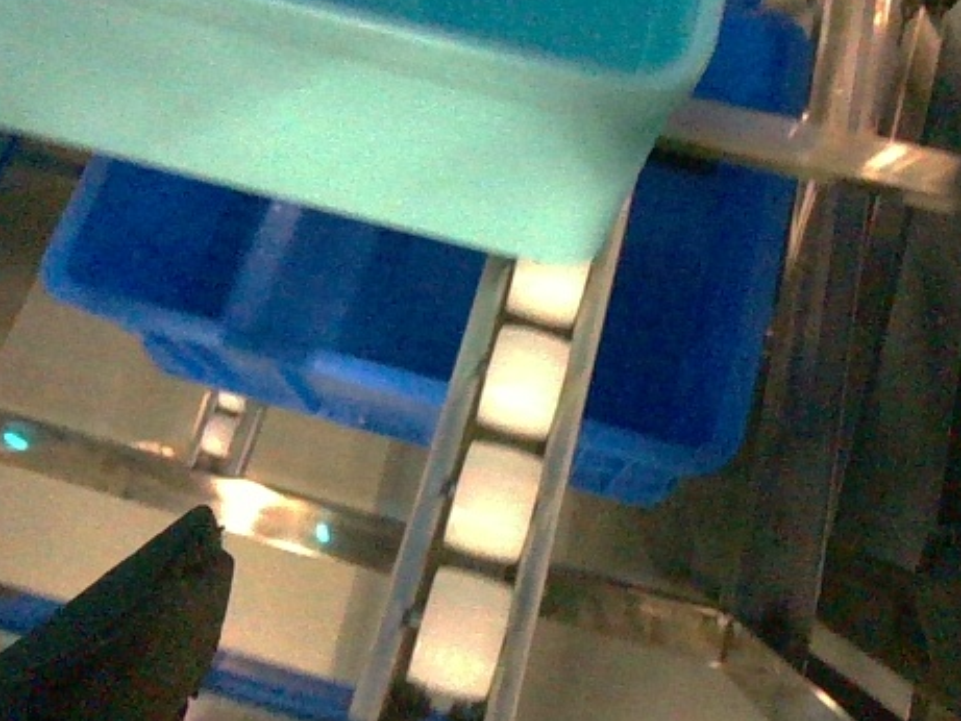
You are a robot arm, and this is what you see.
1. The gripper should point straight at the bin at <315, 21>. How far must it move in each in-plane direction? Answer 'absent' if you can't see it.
Left by 4.0 cm; up by 4.8 cm.
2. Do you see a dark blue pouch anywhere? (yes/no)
No.
